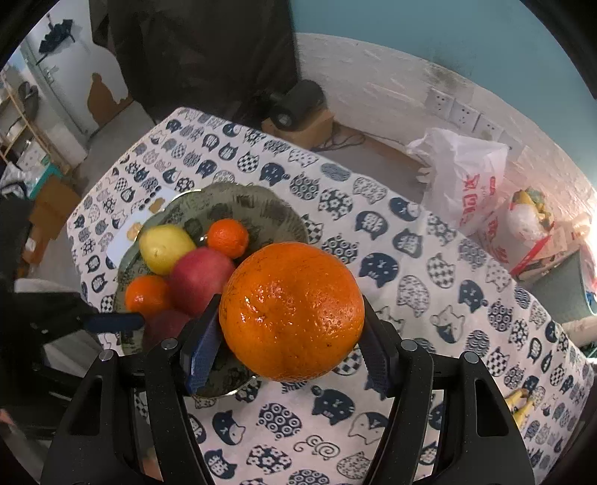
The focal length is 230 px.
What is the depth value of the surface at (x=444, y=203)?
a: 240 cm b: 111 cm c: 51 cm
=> c
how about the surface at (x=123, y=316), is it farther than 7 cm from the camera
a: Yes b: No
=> a
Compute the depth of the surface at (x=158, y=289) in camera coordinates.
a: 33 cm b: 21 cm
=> b
